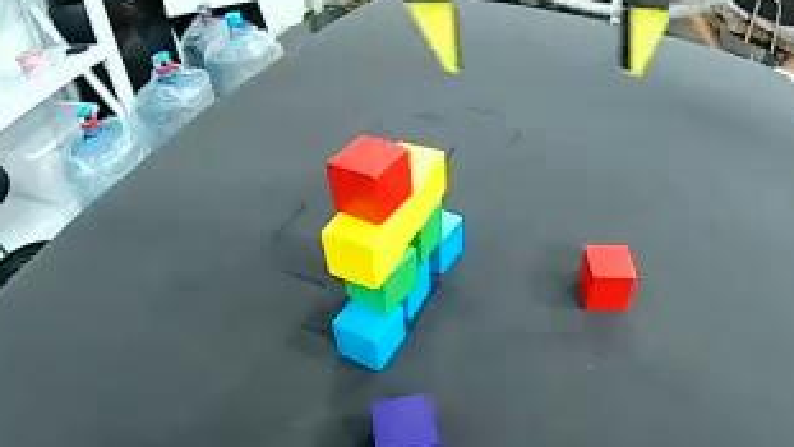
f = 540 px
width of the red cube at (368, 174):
1.6 in
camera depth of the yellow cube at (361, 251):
10.4 in
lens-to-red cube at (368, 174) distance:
9.7 in
